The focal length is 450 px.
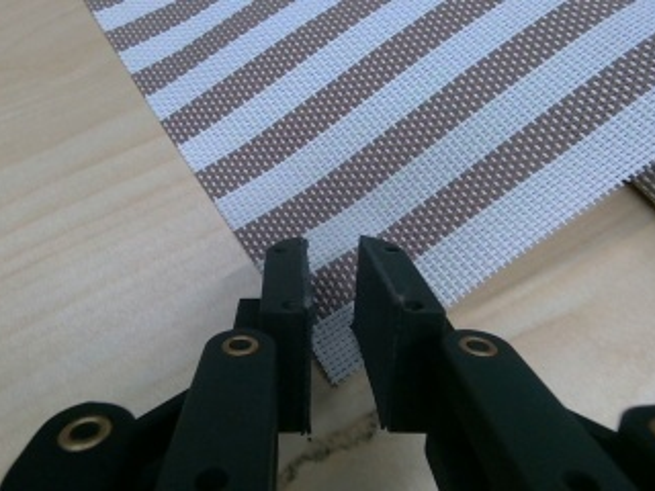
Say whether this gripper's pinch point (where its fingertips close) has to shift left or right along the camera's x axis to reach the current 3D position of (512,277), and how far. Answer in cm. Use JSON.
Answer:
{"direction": "right", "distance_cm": 4.6}

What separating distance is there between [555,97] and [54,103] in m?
0.148

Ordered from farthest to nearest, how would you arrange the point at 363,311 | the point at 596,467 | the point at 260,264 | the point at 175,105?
the point at 175,105
the point at 260,264
the point at 363,311
the point at 596,467

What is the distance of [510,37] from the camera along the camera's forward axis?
13.0 cm

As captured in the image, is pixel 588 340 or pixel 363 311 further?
pixel 588 340

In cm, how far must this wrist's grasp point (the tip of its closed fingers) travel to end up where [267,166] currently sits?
3.3

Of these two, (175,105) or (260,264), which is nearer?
(260,264)

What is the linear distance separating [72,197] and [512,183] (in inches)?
4.68

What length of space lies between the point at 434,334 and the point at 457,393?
0.011m

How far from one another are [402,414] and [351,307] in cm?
2.9

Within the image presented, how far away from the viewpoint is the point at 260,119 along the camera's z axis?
0.410 ft

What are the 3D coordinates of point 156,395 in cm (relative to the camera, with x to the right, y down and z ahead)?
(-4.1, 3.6, 10.4)

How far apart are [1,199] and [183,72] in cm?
6.8

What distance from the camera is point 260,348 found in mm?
64

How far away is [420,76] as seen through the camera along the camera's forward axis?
0.416 ft

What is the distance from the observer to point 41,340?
107mm

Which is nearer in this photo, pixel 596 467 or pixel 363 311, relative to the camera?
pixel 596 467

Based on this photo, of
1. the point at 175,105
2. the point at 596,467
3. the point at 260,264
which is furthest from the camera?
the point at 175,105

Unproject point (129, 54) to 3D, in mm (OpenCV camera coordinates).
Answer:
(-67, -65, 145)

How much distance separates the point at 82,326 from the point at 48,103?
0.253 ft

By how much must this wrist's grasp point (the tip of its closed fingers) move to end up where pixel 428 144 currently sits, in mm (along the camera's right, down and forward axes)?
(25, -34, 3)

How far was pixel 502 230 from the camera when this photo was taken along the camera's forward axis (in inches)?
4.15

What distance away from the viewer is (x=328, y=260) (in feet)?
0.335

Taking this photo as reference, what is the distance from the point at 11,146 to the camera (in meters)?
0.129

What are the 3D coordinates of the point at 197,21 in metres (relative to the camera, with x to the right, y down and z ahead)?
(-0.046, -0.079, 0.152)

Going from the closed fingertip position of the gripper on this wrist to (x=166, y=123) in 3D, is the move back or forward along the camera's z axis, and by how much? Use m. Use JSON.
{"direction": "forward", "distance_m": 0.020}

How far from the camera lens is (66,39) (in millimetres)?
147
